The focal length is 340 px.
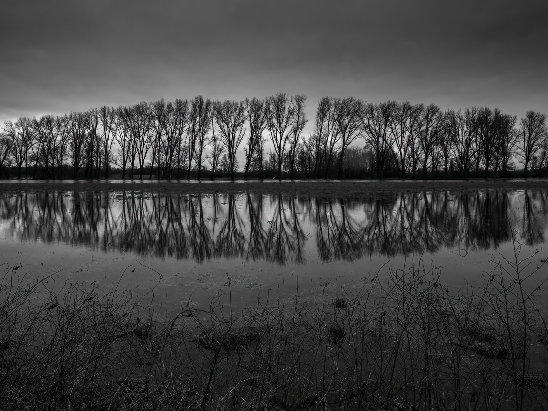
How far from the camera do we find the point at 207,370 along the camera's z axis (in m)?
3.41

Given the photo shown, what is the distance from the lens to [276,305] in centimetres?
511

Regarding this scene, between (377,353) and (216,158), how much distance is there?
214 feet

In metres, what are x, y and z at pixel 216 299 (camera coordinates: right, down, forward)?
(-0.90, 1.46, 5.24)

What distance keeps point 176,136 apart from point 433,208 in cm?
5077

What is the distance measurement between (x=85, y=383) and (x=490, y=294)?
530 cm

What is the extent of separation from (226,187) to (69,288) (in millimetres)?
33085

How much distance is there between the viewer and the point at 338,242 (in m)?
9.72

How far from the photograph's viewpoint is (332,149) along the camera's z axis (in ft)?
203

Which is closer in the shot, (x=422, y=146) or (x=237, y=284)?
(x=237, y=284)

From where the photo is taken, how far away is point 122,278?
6199 mm

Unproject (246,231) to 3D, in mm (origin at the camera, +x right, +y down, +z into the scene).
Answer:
(-998, 894, 11864)

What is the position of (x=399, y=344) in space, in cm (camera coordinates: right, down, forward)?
(133, 148, 373)

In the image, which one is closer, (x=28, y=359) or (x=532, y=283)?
(x=28, y=359)

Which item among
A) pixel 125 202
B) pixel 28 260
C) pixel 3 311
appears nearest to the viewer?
pixel 3 311

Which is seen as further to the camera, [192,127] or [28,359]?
[192,127]

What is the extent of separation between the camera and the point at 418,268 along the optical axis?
7.06 m

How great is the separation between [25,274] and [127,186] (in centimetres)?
3488

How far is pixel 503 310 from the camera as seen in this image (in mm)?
5083

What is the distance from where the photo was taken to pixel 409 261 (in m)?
7.63

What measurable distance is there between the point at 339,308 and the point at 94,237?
8.37 metres

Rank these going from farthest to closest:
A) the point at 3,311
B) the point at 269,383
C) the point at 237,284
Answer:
1. the point at 237,284
2. the point at 3,311
3. the point at 269,383

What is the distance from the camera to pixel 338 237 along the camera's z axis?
10.5 m
